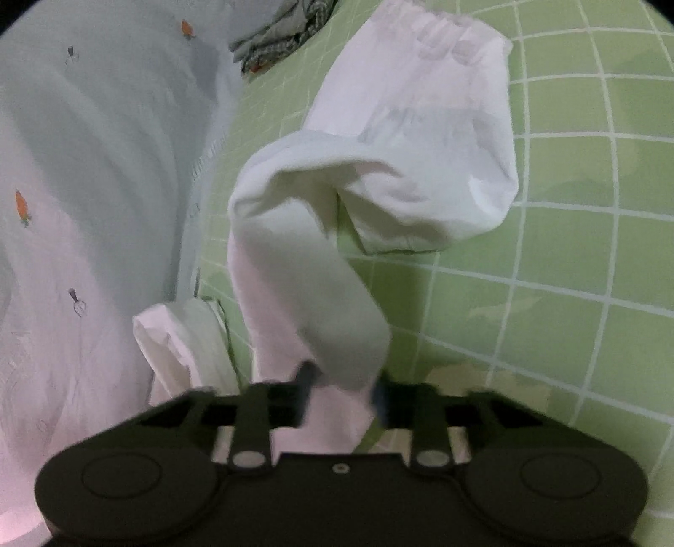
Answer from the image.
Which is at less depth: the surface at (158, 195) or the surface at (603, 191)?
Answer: surface at (603, 191)
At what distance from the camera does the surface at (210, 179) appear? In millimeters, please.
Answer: 514
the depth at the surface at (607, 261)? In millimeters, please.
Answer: 88
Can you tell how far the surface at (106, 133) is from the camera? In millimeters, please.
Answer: 374
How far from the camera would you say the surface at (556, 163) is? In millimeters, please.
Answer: 105
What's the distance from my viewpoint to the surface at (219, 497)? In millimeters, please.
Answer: 43
